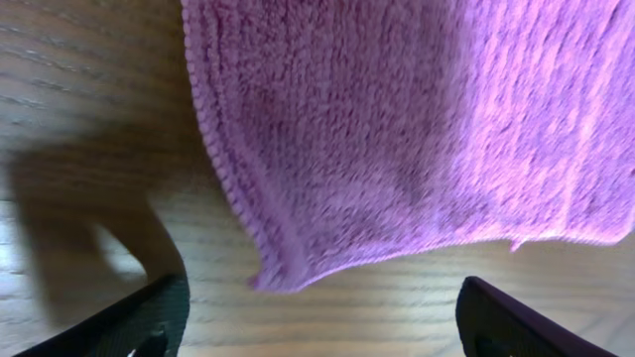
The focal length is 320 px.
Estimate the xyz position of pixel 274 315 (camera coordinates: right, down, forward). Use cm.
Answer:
(-1.6, 4.9, 11.6)

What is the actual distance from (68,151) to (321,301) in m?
0.094

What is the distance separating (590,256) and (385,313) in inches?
7.15

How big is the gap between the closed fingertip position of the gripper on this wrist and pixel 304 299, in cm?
2.8

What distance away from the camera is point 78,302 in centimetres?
8.5

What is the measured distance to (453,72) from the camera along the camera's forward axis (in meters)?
0.112

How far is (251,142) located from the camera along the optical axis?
0.088m

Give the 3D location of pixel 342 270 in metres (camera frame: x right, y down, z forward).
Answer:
(0.009, 0.035, 0.124)

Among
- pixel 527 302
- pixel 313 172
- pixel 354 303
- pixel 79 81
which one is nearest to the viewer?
pixel 79 81

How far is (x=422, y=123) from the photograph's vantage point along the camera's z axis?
0.112m

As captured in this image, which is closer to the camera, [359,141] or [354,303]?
[359,141]

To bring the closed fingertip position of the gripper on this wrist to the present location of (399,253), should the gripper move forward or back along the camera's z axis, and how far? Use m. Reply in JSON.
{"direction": "forward", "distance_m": 0.032}

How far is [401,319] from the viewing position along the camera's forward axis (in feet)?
0.491

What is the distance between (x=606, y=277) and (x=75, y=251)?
0.340 meters

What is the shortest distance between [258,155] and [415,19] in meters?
0.064

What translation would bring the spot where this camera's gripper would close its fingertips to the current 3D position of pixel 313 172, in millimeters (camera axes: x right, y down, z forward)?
(-1, -36, 4)

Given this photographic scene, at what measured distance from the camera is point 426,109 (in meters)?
0.111

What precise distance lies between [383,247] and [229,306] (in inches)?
2.31

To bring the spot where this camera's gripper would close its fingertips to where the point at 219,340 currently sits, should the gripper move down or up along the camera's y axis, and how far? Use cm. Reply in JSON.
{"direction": "down", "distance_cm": 2.1}

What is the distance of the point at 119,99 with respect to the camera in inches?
3.00

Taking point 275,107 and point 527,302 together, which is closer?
point 275,107

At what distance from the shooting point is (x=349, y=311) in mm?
133

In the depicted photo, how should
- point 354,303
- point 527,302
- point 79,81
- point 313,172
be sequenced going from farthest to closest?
point 527,302 > point 354,303 > point 313,172 > point 79,81

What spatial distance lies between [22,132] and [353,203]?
0.089 m

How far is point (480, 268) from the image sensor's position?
0.166 m

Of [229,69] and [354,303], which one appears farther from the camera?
[354,303]

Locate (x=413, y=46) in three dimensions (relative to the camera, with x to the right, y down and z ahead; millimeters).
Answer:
(30, -42, 101)
